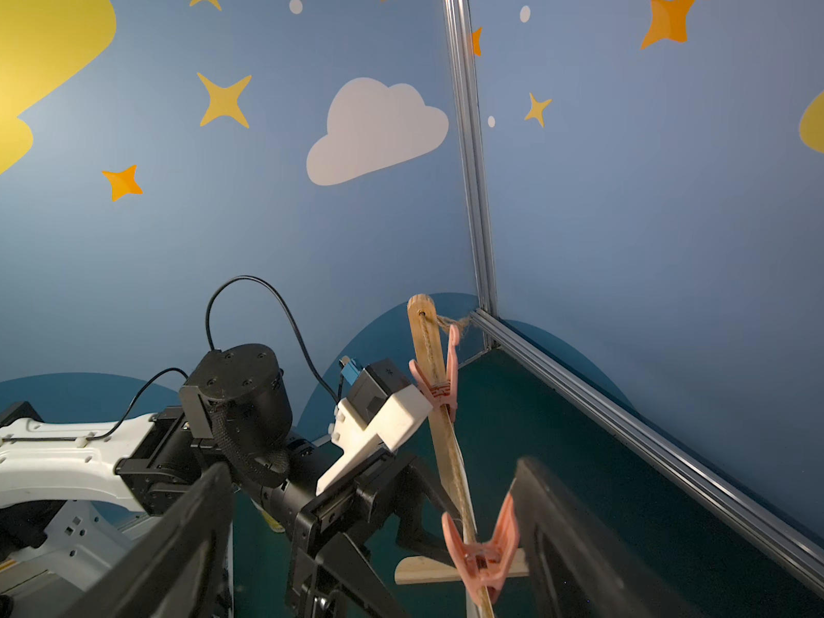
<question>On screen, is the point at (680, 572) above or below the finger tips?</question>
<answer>below</answer>
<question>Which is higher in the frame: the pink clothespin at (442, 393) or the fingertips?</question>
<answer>the pink clothespin at (442, 393)</answer>
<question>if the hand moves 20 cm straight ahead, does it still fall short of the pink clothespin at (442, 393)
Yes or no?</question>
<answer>no</answer>
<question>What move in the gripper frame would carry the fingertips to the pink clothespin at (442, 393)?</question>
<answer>5.2 cm to the right; 7.9 cm down; 12.3 cm forward</answer>
